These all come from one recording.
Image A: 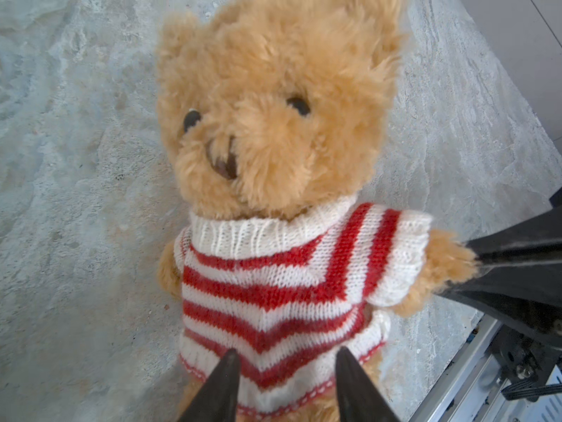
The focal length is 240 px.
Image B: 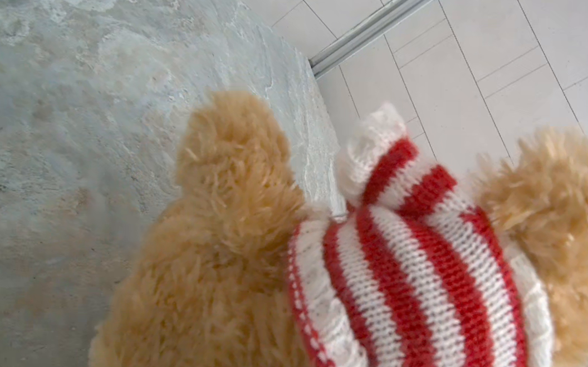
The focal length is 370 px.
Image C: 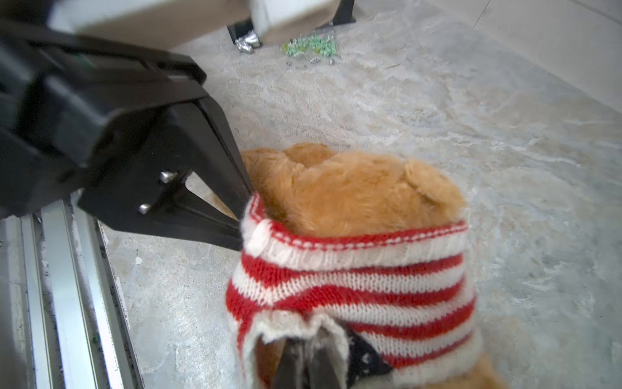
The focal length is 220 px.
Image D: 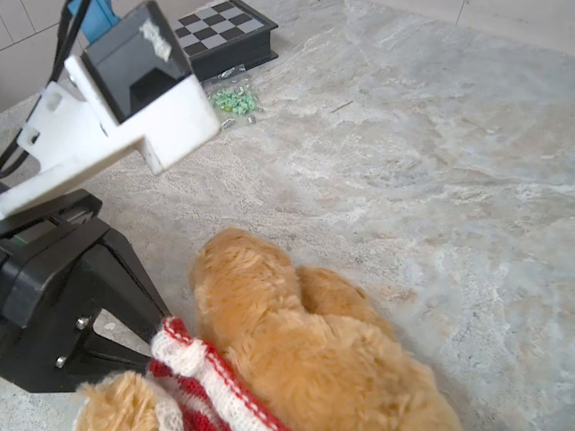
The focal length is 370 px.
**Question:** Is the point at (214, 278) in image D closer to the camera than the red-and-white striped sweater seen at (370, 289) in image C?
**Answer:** no

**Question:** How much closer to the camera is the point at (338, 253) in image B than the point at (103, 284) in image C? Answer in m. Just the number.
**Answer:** 0.12

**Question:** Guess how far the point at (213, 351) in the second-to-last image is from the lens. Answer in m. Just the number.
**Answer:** 0.19

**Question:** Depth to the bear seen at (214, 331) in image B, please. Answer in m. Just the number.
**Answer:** 0.12

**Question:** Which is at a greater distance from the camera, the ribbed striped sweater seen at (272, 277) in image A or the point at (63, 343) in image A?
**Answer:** point at (63, 343) in image A

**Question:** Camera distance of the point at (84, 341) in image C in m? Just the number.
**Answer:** 0.19

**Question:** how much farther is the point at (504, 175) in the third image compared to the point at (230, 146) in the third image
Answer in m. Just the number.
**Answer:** 0.17

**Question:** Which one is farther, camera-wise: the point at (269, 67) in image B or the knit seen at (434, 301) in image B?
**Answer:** point at (269, 67) in image B

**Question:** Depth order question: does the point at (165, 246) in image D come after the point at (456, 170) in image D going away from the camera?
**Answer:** no

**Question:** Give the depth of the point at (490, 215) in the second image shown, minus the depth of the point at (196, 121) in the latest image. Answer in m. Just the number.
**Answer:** -0.04

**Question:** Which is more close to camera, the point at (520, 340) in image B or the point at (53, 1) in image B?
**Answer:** point at (520, 340) in image B

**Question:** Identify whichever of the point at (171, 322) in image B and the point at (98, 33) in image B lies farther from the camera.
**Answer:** point at (98, 33) in image B

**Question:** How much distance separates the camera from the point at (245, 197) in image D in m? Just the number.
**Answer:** 0.38

